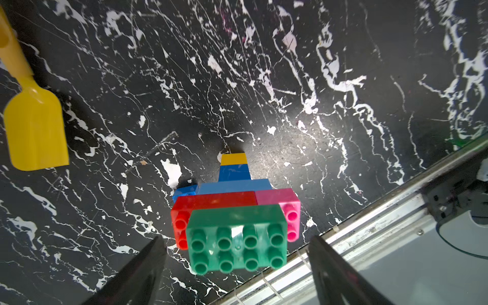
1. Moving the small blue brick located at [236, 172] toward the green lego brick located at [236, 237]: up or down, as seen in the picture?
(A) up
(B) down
B
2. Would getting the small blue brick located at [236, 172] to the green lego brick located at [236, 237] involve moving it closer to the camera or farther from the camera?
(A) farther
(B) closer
B
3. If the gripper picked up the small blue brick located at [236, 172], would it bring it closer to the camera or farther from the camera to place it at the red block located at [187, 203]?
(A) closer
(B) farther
A
